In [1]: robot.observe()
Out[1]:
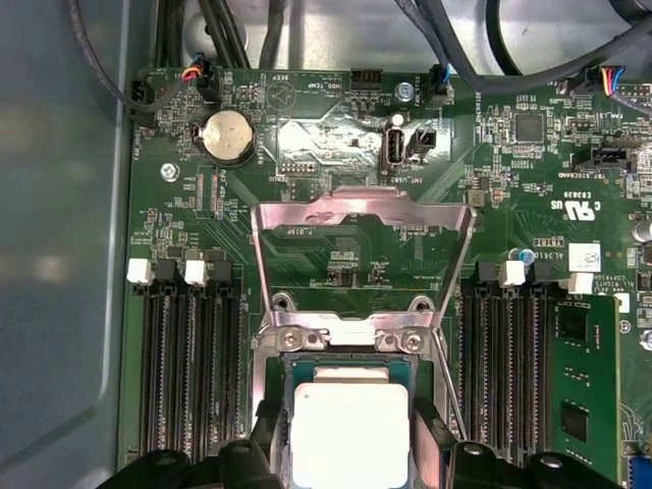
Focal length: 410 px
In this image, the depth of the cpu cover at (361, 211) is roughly 0.162 m.
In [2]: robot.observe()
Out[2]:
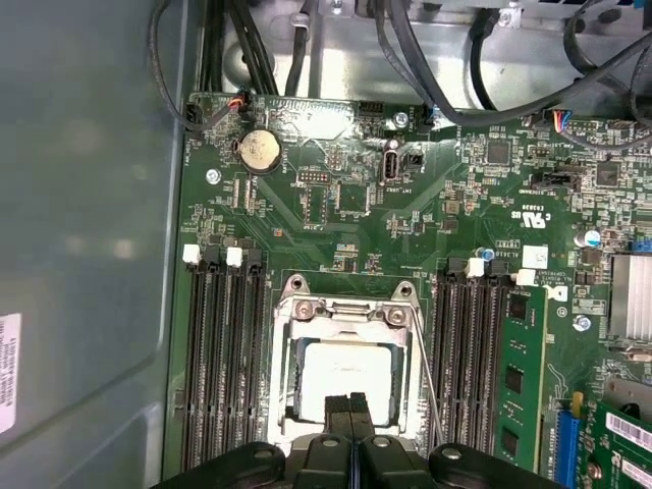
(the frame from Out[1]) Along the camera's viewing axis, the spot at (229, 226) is 0.162 m out.
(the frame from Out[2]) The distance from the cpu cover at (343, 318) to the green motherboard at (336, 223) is 0.048 m.
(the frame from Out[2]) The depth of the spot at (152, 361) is 0.190 m.
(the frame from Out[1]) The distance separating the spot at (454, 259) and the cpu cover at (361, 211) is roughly 0.042 m.
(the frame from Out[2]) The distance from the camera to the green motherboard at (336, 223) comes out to 0.208 m.
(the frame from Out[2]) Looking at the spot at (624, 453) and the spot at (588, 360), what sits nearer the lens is the spot at (624, 453).
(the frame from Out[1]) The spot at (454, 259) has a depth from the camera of 0.162 m.
